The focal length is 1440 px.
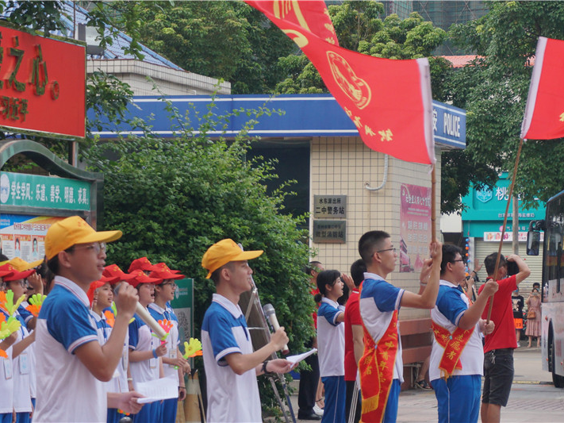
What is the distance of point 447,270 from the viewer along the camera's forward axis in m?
11.8

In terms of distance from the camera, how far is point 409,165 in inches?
980

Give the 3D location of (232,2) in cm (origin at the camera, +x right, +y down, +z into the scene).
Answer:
(-162, -686, 4730)

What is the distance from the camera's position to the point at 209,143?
17599 millimetres

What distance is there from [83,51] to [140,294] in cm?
462

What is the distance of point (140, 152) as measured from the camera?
1692cm

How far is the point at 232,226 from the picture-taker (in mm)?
15610

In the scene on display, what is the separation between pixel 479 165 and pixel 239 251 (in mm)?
34897

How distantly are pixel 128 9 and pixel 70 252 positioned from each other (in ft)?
38.2

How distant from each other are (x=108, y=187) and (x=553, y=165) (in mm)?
23974

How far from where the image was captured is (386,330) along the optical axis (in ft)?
34.8

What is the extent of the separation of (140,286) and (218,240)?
403 cm

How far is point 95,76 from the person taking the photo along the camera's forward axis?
1797 cm

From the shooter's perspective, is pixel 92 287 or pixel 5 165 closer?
pixel 92 287

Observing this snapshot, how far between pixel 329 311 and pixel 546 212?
13.5 m

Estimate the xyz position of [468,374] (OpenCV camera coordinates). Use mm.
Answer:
(1476, 1294, 11413)

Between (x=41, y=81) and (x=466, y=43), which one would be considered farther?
(x=466, y=43)

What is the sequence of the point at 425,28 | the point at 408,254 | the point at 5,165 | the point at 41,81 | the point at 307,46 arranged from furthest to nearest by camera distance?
the point at 425,28, the point at 408,254, the point at 5,165, the point at 41,81, the point at 307,46

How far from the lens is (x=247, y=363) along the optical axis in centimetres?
789

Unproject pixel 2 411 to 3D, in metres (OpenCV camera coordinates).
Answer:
(-1.98, 1.41, 10.17)

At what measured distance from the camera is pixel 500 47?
129ft

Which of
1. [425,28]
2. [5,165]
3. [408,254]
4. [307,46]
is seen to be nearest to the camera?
[307,46]

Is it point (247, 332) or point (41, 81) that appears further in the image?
point (41, 81)
